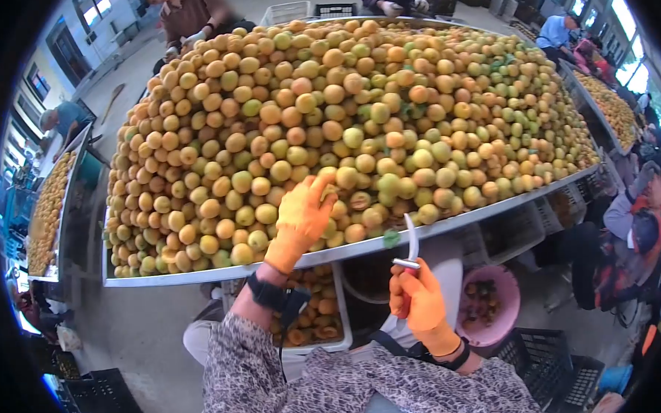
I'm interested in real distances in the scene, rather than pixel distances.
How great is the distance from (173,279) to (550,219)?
4.249 ft

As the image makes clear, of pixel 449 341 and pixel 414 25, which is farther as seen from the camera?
pixel 414 25

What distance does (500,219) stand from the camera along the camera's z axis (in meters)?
0.725

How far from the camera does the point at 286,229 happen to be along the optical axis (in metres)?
0.330

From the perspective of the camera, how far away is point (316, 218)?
337 millimetres

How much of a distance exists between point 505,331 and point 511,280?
21.8 cm

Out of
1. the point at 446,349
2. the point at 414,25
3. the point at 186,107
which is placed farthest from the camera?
the point at 414,25

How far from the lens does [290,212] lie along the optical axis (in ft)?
1.106

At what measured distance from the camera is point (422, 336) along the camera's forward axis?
0.265 m

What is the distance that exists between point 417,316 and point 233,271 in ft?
1.175

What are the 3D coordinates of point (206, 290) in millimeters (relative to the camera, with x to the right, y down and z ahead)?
(-504, 340, 769)

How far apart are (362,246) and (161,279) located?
1.603ft

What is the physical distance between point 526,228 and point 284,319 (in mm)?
900

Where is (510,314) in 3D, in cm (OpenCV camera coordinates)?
(73.5, 45.6, 63.4)

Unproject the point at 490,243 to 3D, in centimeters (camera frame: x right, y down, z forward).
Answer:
(70.0, 16.8, 80.3)

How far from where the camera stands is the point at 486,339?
0.604 meters

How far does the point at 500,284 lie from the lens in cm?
68.9

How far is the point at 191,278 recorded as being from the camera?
41.8 cm

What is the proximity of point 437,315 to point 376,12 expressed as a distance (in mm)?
1306

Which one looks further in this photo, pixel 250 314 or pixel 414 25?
pixel 414 25

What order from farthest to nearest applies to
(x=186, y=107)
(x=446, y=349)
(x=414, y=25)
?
1. (x=414, y=25)
2. (x=186, y=107)
3. (x=446, y=349)

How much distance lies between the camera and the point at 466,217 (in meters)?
0.443

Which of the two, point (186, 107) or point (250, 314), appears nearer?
point (250, 314)
